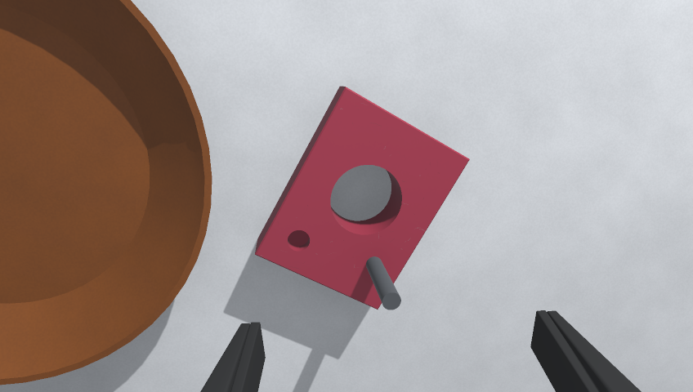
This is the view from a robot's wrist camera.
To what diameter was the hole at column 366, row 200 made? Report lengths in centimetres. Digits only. 3
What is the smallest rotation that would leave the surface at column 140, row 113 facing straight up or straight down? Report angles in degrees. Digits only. 32
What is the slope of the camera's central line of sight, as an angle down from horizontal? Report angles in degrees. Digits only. 73
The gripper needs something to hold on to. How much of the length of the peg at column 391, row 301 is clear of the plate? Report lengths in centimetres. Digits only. 3
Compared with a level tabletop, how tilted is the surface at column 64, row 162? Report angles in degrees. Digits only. 0
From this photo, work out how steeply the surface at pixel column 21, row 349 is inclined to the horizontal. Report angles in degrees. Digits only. 35
